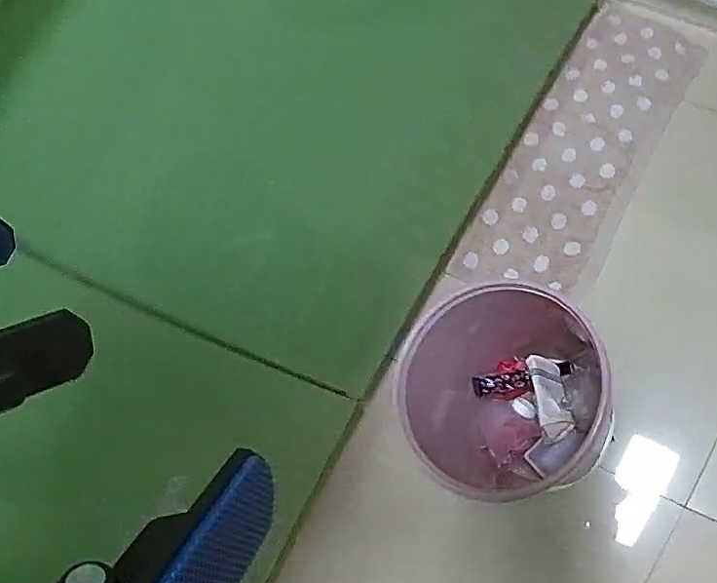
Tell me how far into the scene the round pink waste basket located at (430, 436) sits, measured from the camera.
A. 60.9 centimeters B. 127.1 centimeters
A

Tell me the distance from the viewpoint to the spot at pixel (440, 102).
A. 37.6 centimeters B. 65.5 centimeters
B

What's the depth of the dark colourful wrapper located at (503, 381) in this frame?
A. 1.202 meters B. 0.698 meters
B

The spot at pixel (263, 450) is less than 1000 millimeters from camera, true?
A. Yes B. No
A

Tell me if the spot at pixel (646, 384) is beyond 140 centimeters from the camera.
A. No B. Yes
A

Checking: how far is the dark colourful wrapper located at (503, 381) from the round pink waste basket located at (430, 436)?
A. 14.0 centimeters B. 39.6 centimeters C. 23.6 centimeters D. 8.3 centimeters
A

